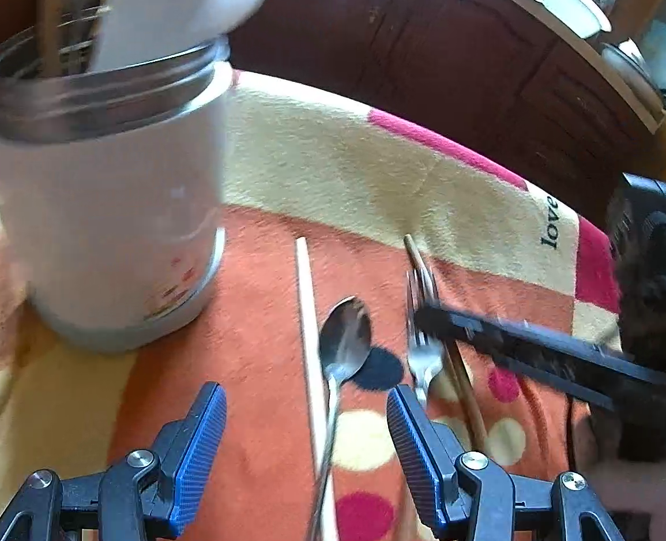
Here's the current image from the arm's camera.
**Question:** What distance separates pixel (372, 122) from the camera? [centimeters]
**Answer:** 24.2 centimeters

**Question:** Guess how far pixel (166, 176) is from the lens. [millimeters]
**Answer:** 92 millimeters

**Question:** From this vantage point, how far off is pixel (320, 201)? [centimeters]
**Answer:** 22.9 centimeters

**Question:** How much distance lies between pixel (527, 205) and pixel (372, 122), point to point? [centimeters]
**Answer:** 15.5 centimeters

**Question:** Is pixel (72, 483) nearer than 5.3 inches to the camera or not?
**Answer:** yes

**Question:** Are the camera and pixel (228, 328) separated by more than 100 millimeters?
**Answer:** yes

